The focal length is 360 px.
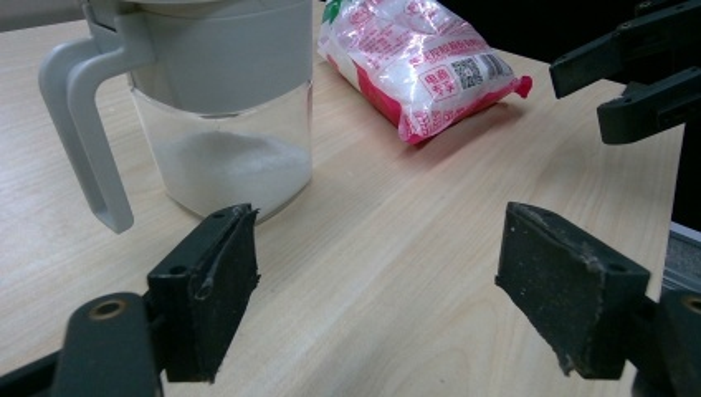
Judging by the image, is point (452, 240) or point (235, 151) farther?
point (452, 240)

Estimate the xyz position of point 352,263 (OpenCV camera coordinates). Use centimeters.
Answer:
(0.1, 3.2, 17.6)

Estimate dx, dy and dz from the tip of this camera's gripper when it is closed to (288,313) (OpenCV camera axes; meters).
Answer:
(-0.036, 0.042, 0.040)

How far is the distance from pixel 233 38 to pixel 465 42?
0.673 feet

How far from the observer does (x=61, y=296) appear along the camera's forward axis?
0.151 metres

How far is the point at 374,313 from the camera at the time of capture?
15.6 cm

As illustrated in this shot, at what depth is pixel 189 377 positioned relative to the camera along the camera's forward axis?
6.8 cm

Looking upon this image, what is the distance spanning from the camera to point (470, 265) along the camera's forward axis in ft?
0.593

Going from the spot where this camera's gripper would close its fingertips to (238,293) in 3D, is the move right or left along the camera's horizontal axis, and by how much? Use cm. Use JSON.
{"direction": "left", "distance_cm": 3.6}

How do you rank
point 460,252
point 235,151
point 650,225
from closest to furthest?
point 235,151 → point 460,252 → point 650,225

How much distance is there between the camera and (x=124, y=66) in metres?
0.123

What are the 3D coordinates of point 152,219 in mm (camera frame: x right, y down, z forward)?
(-104, 11, 189)

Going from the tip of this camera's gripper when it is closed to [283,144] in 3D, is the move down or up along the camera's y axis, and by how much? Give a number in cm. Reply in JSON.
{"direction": "up", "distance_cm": 3.4}

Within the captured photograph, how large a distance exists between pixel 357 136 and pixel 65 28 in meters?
0.375

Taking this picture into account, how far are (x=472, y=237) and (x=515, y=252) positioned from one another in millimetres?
111

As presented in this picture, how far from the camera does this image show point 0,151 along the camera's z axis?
22.2 centimetres

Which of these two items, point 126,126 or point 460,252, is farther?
point 126,126

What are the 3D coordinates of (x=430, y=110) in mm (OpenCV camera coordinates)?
(55, -61, 247)

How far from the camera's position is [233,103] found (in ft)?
0.458

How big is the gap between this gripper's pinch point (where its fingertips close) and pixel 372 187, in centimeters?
11.0

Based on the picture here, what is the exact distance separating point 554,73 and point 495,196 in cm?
8.3

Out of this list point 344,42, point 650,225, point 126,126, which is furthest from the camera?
point 344,42

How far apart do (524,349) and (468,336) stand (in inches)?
0.92

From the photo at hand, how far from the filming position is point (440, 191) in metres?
0.225

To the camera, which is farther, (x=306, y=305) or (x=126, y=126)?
(x=126, y=126)

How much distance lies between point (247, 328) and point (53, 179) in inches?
6.18

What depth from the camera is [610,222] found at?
215 millimetres
